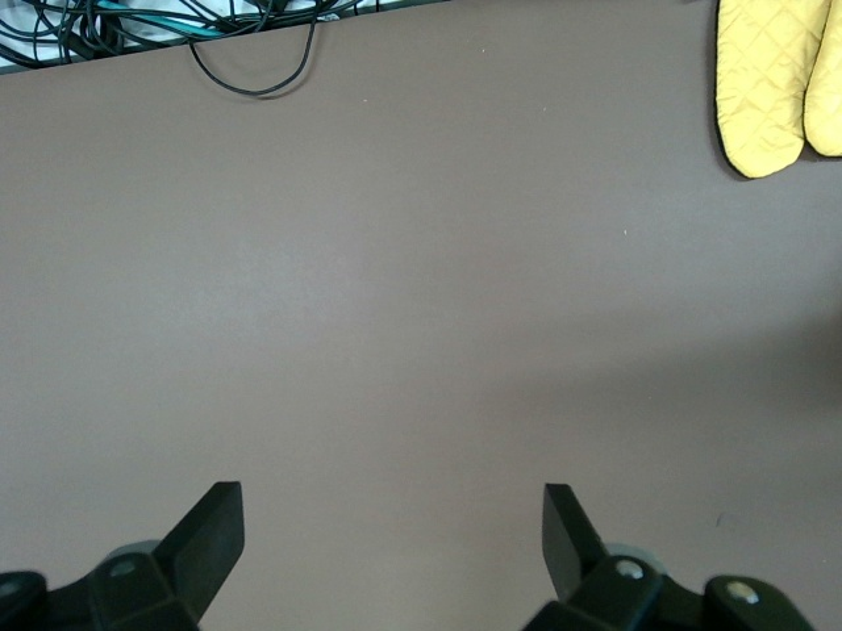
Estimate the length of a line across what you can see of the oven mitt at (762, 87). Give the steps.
True span ≈ 10.3 cm
Opposite edges: (715, 86), (803, 89)
Span in pixels = √((803 - 715)² + (89 - 86)²) = 88 px
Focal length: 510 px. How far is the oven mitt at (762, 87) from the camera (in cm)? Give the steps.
Distance from the camera = focal length · true span / span in pixels = 510 · 10.3 / 88 = 59.7 cm
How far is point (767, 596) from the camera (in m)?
0.094
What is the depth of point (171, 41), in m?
0.628
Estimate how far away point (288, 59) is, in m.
0.622
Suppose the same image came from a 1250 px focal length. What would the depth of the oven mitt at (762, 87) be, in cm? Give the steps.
Distance from the camera = focal length · true span / span in pixels = 1250 · 10.3 / 88 = 146.3 cm
